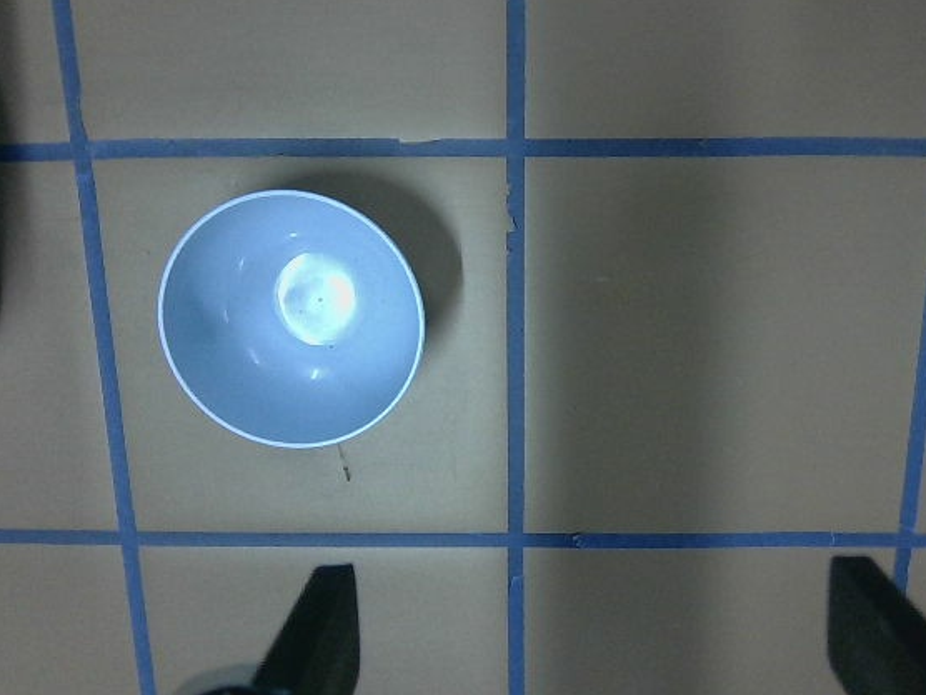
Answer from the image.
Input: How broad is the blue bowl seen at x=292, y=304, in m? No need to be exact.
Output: 0.13
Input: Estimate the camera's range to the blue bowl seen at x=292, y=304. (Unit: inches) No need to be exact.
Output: 18
